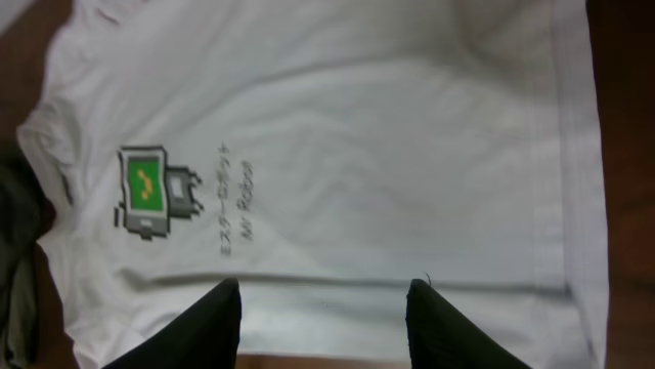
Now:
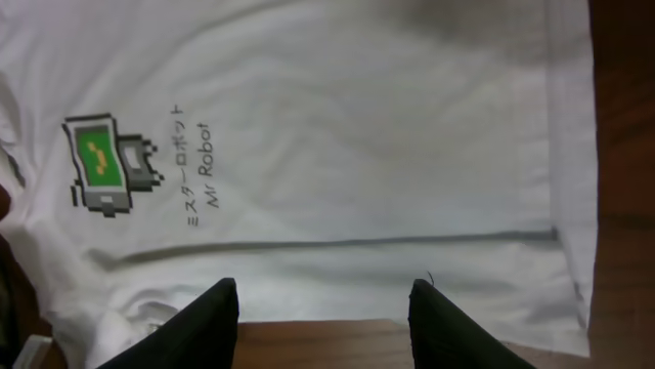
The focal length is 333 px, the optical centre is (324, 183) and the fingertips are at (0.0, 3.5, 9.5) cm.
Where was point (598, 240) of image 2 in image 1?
[610, 300]
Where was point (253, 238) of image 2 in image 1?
[281, 271]
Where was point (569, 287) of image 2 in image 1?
[582, 344]
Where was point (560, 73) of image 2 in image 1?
[572, 144]
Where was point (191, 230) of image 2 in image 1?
[223, 258]
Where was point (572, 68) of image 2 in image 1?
[583, 141]
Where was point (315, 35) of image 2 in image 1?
[358, 96]
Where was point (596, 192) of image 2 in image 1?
[606, 254]
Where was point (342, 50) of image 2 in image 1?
[380, 110]
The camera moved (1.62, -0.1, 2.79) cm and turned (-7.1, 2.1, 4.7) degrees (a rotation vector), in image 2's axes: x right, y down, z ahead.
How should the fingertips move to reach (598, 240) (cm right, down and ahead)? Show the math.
In image 1: (610, 300)
Lens distortion: small
Without the rotation = (610, 300) rotated by (7.1, -2.1, -4.7) degrees = (588, 231)
Parallax in x = 588 - 598 = -10 px
Pixels from centre = 588 - 324 = 264 px
Depth = (focal length * move right - pixels from centre * move ahead) / parallax = (333 * 1.62 - 264 * 2.79) / (-10) = (539.46 - 736.56) / (-10) = -197.1 / (-10) = 19.7 cm
Right of the camera ≈ 16.4 cm
Down from the camera ≈ 3.5 cm
Offset = (right, down, depth) - fingertips = (16.4, 3.5, 19.7) - (0.0, 3.5, 9.5) = (16.4, 0.0, 10.2) cm
Is that point where the fingertips would close? no
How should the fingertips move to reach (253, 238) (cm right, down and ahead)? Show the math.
In image 1: (281, 271)
Lens distortion: small
Without the rotation = (281, 271) rotated by (7.1, -2.1, -4.7) degrees = (275, 232)
Parallax in x = 275 - 253 = 22 px
Pixels from centre = 275 - 324 = -49 px
Depth = (focal length * move right - pixels from centre * move ahead) / parallax = (333 * 1.62 - (-49) * 2.79) / 22 = (539.46 - (-136.71)) / 22 = 676.17 / 22 = 30.7 cm
Right of the camera = (x - centre x) * depth / focal length = (253 - 324) * 30.7 / 333 = -6.5 cm
Down from the camera = (y - centre y) * depth / focal length = (238 - 183) * 30.7 / 333 = 5.1 cm
Offset = (right, down, depth) - fingertips = (-6.5, 5.1, 30.7) - (0.0, 3.5, 9.5) = (-6.5, 1.6, 21.2) cm
Is that point where the fingertips would close? no
